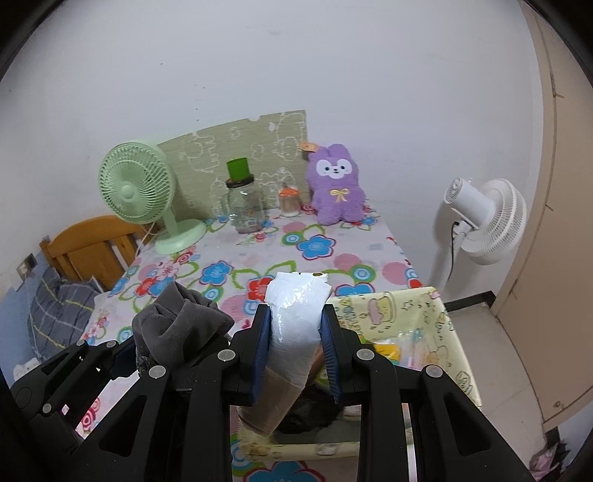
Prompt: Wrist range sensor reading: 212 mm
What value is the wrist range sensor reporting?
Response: 212 mm

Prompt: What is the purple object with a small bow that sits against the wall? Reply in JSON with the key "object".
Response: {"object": "plush toy"}

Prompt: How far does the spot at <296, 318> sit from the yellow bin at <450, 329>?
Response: 16.6 cm

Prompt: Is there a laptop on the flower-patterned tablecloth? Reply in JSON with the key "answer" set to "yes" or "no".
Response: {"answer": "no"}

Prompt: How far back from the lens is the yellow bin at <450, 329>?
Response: 17.4 cm

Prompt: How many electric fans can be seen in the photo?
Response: There are two electric fans.

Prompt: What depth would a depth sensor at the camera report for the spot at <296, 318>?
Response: 11.2 cm

